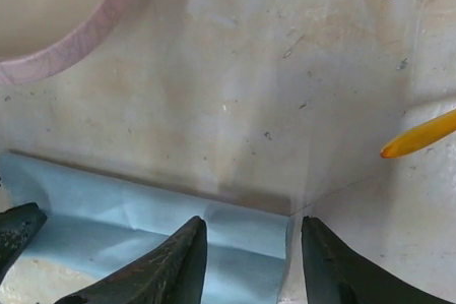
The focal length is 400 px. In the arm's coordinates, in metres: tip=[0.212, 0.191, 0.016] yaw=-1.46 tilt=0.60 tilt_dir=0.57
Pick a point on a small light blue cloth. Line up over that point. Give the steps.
Small light blue cloth: at (105, 220)
Going straight down, the gripper lands at: (260, 217)
Offset right in the image ≈ -0.071 m
Offset up in the image ≈ -0.011 m
Image right, in the arm's axes = (cos(yaw), sin(yaw)) = (cos(-1.46), sin(-1.46)) = (0.111, -0.994)
Image up, in the arm's axes = (-sin(yaw), cos(yaw)) = (0.994, 0.111)
Move = offset right × image right + offset up × image up = -0.071 × (0.111, -0.994) + (-0.011) × (0.994, 0.111) = (-0.019, 0.069) m
New position = tip + move = (0.212, 0.191) + (-0.019, 0.069) = (0.193, 0.260) m
Length of the move = √((-0.019)² + 0.069²) = 0.072 m
Lined up already (within 0.02 m)? 0.072 ≥ 0.02, so no
